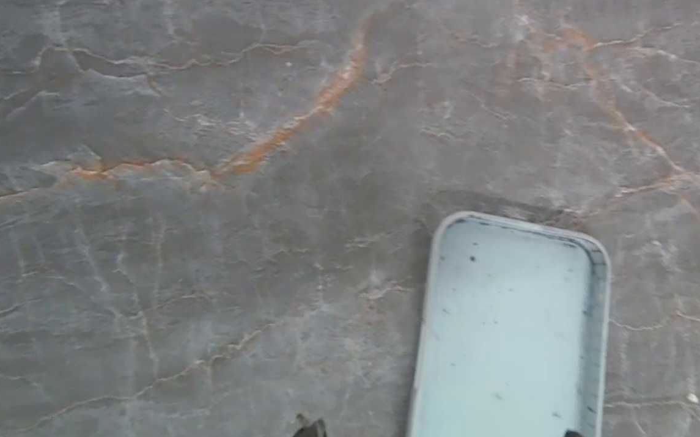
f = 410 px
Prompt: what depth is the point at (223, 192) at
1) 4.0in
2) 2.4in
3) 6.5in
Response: 3

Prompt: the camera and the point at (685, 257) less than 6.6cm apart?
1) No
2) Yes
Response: 1

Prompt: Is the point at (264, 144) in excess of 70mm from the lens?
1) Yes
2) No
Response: 1

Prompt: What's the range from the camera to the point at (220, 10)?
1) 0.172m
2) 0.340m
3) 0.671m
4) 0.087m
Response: 1

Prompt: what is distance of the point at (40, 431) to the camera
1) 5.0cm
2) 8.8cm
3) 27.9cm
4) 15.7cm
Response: 4

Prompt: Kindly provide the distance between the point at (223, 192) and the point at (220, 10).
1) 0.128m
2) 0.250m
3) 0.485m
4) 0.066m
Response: 4

